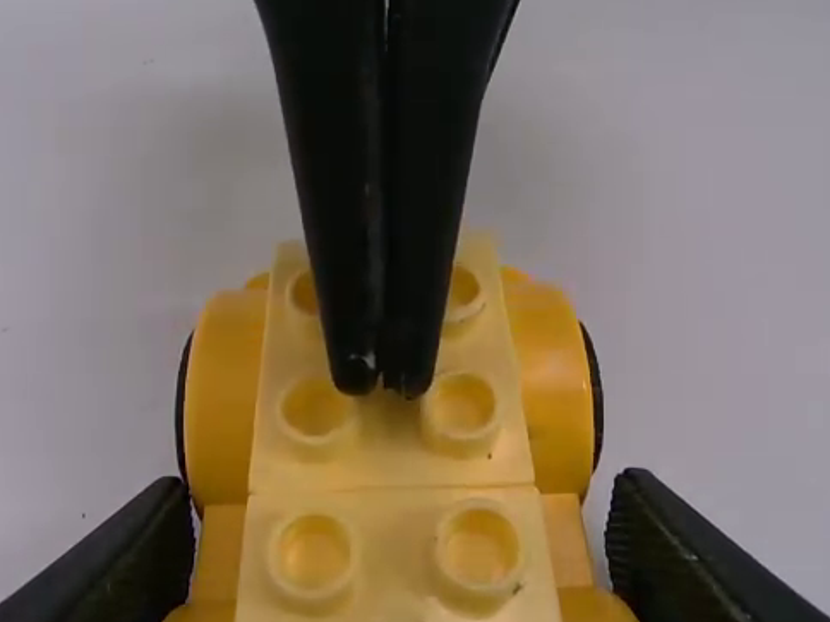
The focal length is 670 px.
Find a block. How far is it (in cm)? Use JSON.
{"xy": [408, 581], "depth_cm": 6.1}
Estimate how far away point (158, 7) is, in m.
0.208
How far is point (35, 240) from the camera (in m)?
0.145
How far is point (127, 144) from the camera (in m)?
0.166
